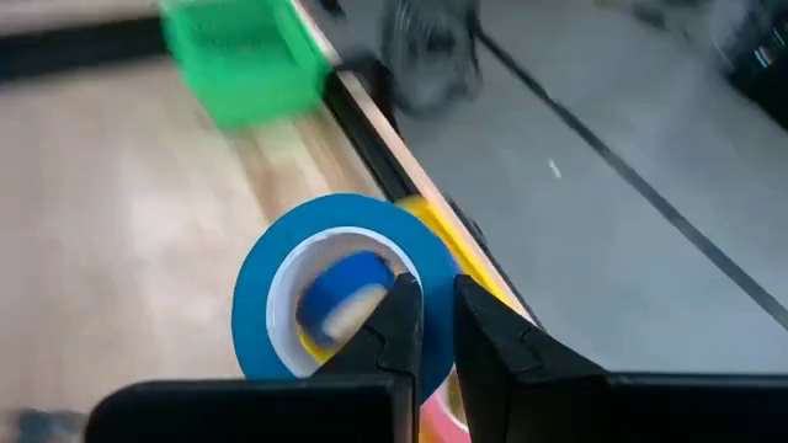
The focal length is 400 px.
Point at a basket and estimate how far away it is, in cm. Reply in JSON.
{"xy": [253, 62], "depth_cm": 41.5}
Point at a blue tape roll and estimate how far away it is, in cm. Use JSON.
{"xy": [286, 250], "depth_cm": 10.9}
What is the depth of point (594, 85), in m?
2.034
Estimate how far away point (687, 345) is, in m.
1.230
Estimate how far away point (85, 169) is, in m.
0.318
